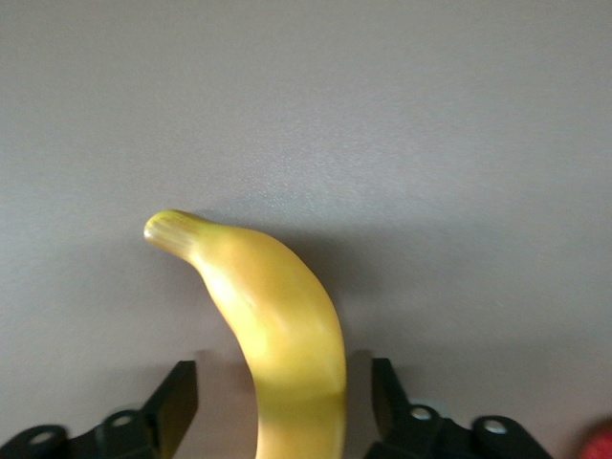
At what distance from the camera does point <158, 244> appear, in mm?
It's about 138 mm away.
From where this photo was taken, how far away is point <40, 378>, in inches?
Close to 6.2 in.
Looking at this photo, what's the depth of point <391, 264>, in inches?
Roughly 6.2 in.
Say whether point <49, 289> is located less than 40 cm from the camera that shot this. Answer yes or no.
Yes
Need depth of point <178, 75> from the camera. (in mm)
Depth: 154 mm.
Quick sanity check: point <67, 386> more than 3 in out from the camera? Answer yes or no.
Yes
